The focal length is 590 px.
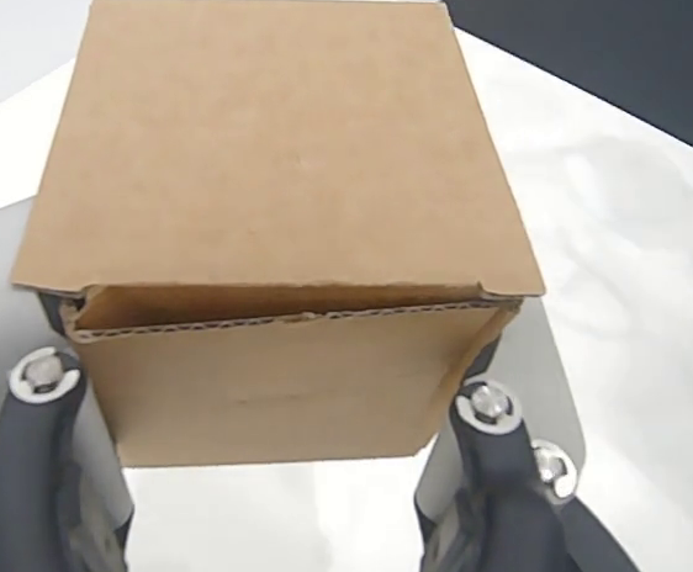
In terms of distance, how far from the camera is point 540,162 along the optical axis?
18.57 inches

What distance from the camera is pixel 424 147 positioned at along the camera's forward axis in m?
0.106

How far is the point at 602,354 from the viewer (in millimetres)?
385

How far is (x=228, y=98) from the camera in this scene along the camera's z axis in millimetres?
106

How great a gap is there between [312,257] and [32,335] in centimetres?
4.4

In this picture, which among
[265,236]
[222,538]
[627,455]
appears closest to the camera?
[265,236]

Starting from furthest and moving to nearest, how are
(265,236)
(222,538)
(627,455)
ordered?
(627,455) > (222,538) > (265,236)

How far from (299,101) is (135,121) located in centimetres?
3.0

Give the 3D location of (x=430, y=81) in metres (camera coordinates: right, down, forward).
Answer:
(0.017, -0.040, 0.116)

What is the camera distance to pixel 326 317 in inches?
3.58

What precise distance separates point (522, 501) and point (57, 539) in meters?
0.059

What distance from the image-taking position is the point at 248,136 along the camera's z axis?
101mm

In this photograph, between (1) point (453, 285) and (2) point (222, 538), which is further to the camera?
(2) point (222, 538)

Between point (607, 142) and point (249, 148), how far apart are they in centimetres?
47.1

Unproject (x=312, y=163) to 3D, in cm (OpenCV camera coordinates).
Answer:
(-0.6, -2.1, 10.0)

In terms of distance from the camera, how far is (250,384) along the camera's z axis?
0.104 m

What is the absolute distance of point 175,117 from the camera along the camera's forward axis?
10.1 centimetres

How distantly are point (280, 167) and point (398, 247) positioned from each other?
24mm

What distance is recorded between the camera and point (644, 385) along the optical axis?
1.242 ft

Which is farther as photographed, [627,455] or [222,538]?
[627,455]

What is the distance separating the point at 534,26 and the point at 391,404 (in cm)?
110.8

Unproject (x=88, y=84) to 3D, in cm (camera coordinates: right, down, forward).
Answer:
(-4.8, -3.8, 10.3)
